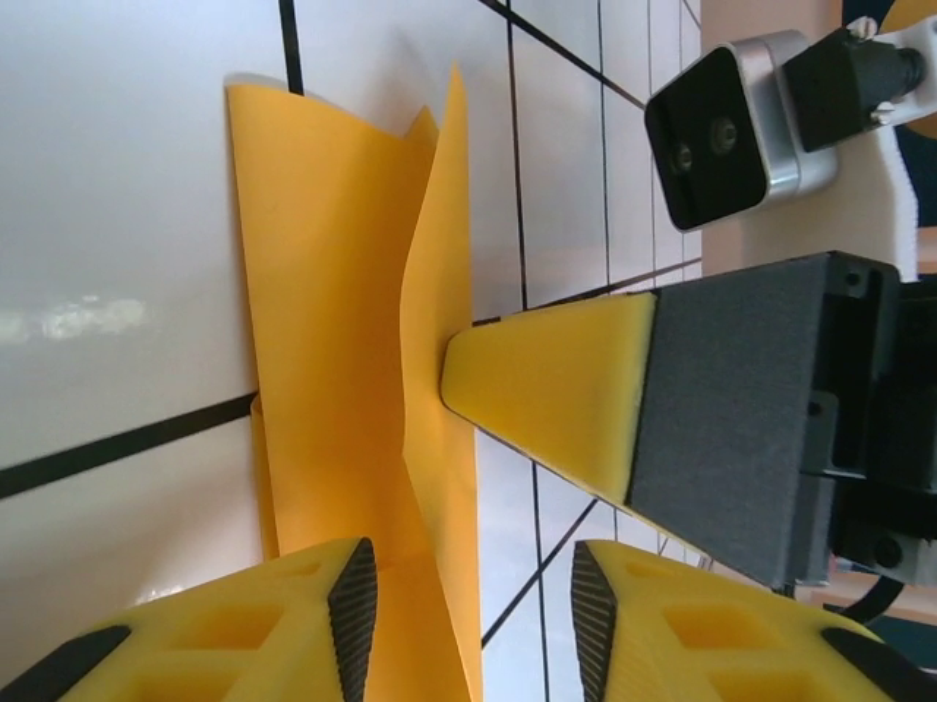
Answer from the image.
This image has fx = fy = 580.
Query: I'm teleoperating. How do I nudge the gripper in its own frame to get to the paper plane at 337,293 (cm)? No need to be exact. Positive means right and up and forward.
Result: (-3, +3, +5)
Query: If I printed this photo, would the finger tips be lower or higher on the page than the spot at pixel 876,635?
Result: higher
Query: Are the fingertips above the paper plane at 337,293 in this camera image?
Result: no
